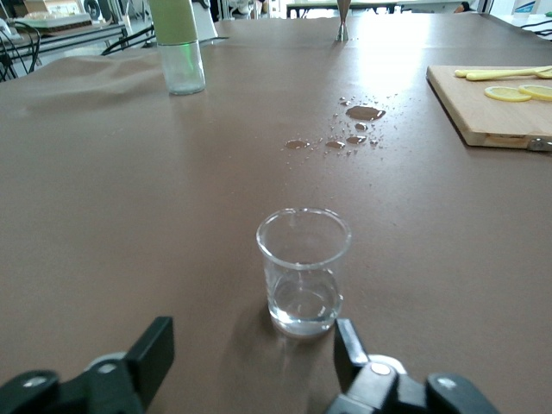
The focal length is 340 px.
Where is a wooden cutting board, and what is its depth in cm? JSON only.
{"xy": [486, 121], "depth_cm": 39.4}
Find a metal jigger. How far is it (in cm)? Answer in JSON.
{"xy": [340, 38], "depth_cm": 102.4}
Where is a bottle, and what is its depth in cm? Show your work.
Pixel: (171, 15)
Edge pixels: (159, 49), (198, 41)
Size in the image = sqrt((198 - 159)^2 + (49 - 41)^2) = 40 px
True size: about 6.8 cm
Depth = focal length * true size / size in the image = 340 * 6.8 / 40 = 57.8 cm
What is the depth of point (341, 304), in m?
0.206
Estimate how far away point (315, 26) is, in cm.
133.0
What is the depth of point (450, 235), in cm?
25.5
